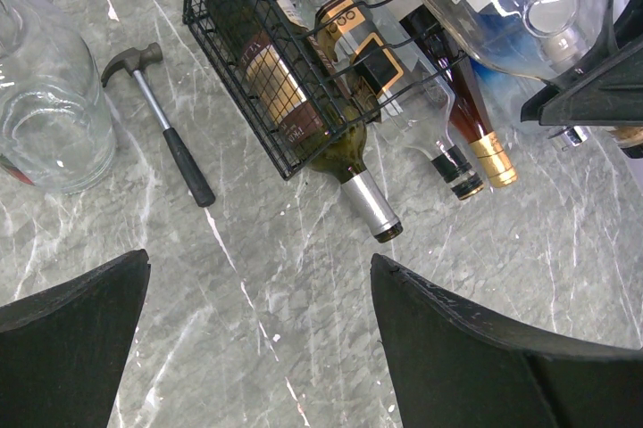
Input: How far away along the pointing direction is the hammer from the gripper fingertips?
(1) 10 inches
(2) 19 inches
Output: (1) 10 inches
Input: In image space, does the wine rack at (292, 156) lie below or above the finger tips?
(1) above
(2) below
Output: (1) above
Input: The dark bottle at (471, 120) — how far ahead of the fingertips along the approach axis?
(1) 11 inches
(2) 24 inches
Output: (1) 11 inches
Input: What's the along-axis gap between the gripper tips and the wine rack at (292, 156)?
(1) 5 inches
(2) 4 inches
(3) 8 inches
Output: (3) 8 inches
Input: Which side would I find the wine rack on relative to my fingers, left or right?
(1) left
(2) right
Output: (2) right
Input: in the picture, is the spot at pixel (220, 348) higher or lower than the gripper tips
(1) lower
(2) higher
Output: (1) lower
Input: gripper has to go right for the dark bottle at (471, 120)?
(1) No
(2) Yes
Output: (2) Yes
